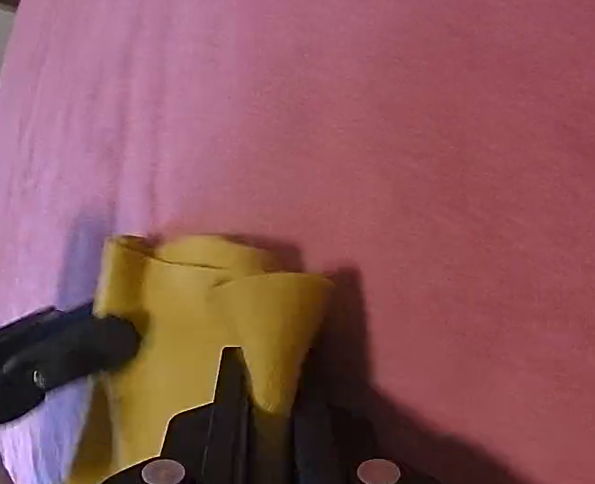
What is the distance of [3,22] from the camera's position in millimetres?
1549

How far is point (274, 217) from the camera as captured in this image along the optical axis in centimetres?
13.8

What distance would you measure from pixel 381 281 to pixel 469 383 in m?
0.028

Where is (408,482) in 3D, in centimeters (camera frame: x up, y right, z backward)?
(-3.5, 1.6, -7.4)

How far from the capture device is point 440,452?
0.295ft

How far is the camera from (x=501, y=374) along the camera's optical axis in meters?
0.084

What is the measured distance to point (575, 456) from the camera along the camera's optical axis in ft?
0.235

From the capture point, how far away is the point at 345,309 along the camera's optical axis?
11.4cm

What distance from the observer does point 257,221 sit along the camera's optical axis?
0.143 m

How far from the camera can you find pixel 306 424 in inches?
3.62

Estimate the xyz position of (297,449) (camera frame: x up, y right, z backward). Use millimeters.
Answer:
(-34, 0, -87)

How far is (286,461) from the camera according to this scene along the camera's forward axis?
0.096 metres

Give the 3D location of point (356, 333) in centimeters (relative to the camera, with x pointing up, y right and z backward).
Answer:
(-1.8, 1.2, -11.0)
